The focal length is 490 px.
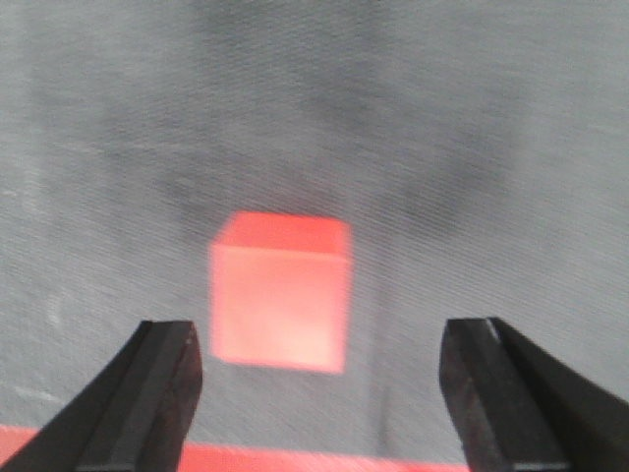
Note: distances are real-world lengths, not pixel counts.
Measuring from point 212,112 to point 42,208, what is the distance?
0.066 meters

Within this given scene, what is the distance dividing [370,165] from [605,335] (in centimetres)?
9.6

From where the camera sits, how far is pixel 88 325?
17.2cm

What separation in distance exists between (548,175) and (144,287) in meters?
0.135

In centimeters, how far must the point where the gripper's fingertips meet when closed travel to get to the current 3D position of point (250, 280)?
2.5

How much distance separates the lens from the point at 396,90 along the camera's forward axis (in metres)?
0.141

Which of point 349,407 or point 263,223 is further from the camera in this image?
point 349,407

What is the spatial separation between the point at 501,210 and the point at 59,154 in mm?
139

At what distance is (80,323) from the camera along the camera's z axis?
6.76 inches

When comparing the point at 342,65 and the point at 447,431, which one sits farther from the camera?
the point at 447,431

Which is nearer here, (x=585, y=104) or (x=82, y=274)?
(x=585, y=104)

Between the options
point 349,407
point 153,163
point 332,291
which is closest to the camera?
point 332,291

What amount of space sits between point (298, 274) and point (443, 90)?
0.222 feet

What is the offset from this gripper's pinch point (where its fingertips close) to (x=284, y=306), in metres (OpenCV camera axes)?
(-0.008, -0.006, 0.011)

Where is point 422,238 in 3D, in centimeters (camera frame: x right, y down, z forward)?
(3.4, 0.6, 15.5)

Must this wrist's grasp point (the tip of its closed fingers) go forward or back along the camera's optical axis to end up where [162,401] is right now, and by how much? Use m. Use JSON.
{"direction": "back", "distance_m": 0.027}

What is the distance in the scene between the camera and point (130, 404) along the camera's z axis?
3.37 inches

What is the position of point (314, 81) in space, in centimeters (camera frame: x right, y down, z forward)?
(0.0, -4.1, 14.2)

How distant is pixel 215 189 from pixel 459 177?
0.249ft

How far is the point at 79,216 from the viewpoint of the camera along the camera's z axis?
0.523ft

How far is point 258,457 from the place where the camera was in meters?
0.188

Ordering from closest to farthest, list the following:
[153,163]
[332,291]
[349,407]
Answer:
[332,291]
[153,163]
[349,407]

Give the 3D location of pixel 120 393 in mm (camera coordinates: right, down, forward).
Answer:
(-35, 31, 87)

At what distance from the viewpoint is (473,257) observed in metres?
0.155

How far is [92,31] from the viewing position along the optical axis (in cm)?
14.2

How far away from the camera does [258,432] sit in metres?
0.182

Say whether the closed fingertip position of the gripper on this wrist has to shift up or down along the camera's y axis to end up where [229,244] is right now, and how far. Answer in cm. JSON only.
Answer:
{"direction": "up", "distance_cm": 2.3}
